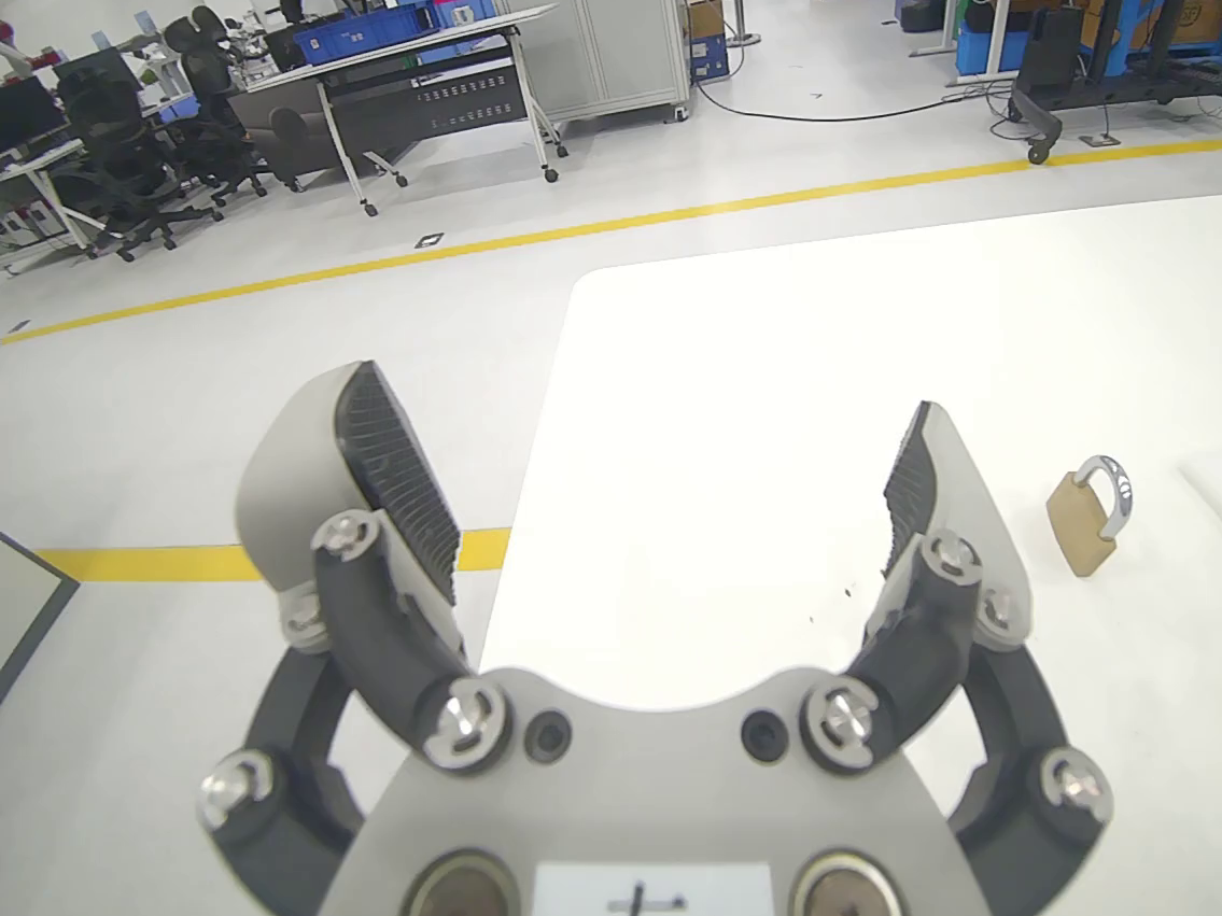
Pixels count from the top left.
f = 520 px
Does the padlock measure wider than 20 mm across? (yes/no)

yes

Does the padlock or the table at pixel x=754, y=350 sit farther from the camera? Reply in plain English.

Between the table and the padlock, the one that lies farther from the camera is the table.

